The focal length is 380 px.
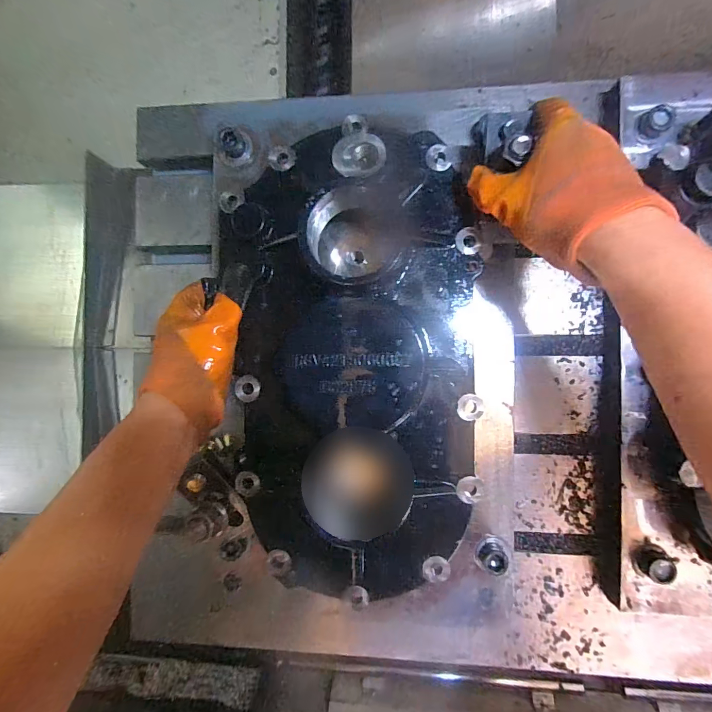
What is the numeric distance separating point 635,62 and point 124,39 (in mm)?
1126

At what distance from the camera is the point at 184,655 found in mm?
583

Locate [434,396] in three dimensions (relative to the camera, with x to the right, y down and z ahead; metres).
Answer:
(0.067, 0.035, 0.326)

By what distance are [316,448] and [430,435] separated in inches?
4.03

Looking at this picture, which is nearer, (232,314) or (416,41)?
(232,314)

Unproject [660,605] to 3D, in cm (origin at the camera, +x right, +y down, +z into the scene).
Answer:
(28.0, 22.9, 35.2)

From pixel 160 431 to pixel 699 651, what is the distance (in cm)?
54.0

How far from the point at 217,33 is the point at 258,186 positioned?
903mm

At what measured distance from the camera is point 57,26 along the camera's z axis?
2.939 feet

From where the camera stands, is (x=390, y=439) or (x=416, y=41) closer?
(x=390, y=439)

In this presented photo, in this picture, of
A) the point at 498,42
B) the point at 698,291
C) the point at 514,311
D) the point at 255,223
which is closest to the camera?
the point at 698,291

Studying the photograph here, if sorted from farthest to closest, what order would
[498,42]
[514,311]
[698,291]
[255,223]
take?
[498,42] → [514,311] → [255,223] → [698,291]

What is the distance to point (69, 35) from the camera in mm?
905

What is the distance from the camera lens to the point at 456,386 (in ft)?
1.06

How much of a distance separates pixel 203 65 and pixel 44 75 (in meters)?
0.37

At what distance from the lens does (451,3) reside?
0.78m

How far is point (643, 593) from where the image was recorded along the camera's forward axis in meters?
0.35

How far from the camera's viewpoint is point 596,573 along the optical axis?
1.251ft

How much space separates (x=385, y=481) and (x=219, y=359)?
17.5 cm

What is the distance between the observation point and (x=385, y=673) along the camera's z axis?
0.61 metres

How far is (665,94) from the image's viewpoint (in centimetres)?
36.2

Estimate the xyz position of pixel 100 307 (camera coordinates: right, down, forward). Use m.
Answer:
(-0.354, -0.067, 0.528)
